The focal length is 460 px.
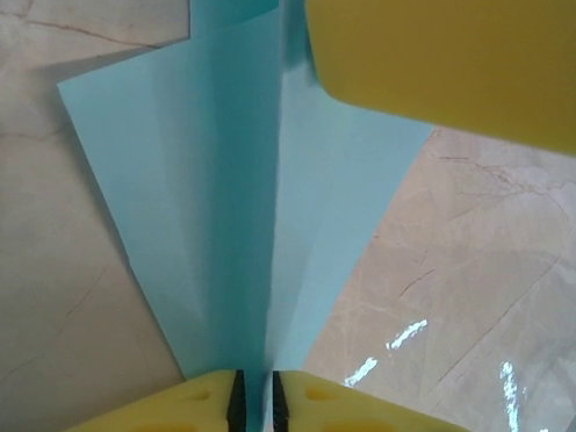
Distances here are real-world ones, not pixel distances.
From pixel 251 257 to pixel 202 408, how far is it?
0.032 meters

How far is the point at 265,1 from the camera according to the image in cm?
8.8

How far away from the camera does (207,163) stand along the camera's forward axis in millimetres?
84

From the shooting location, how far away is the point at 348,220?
0.114 m

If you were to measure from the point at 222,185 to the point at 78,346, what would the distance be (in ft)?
0.125

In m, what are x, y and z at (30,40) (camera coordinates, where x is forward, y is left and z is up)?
(0.065, 0.038, 0.026)

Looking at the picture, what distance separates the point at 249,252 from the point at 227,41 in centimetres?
4.1

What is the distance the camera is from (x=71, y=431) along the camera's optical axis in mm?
63

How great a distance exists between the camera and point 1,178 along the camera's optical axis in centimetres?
6.3

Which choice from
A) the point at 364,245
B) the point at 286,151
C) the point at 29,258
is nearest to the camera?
the point at 29,258

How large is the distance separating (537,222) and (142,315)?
17.0 centimetres

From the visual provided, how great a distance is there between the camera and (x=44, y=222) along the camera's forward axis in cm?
6.8

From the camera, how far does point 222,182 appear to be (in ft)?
0.285

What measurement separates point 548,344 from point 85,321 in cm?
20.7

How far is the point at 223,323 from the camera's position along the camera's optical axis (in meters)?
0.091

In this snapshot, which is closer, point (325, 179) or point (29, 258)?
point (29, 258)

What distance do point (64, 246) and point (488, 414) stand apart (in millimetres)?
168

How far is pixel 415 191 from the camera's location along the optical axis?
133 mm

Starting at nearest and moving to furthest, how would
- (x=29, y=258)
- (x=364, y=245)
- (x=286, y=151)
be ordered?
(x=29, y=258)
(x=286, y=151)
(x=364, y=245)

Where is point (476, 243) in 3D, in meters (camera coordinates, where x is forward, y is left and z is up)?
(0.159, -0.064, -0.009)

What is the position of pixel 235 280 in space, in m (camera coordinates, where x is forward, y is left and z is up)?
(0.091, 0.011, -0.013)

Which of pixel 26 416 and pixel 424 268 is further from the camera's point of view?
pixel 424 268
